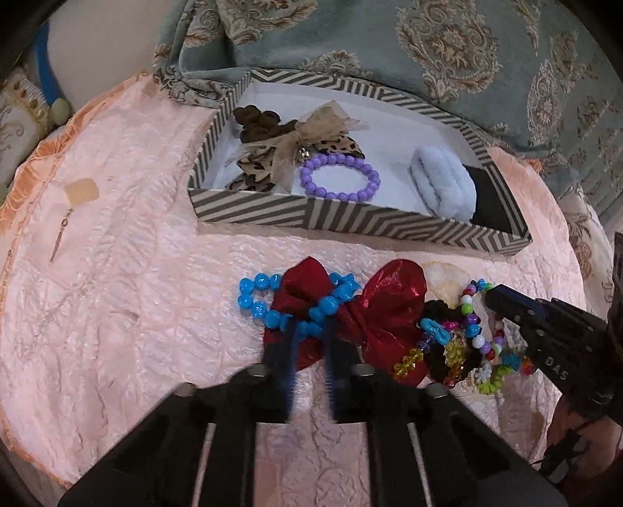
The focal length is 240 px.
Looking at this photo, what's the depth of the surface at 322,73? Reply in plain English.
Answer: About 263 millimetres from the camera.
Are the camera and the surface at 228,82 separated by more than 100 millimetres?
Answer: Yes.
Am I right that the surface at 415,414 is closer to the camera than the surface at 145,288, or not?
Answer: Yes.
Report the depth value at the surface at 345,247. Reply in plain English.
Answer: 167 millimetres or so.
